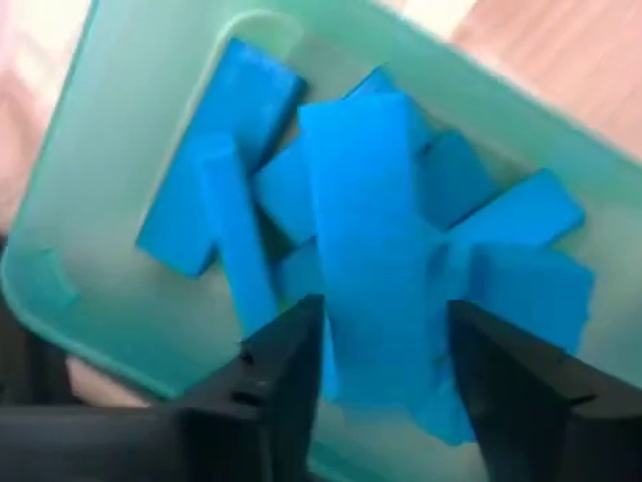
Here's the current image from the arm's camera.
* **the blue rectangular block at (254, 89) forward separation from fingertips along the gripper's pointing direction (m):** 0.071
* **wrist cam up-down from the gripper's centerline to the on-edge blue block at (228, 205) (m; use signs: + is up):** +0.017
* **the on-edge blue block at (228, 205) forward distance from tips along the gripper's pointing direction (m):** 0.049
* **the blue rectangular block at (254, 89) left-right offset from the jaws (m; positive means left):** +0.043
* **side shift to align with the on-edge blue block at (228, 205) (m; count left as positive):** +0.050
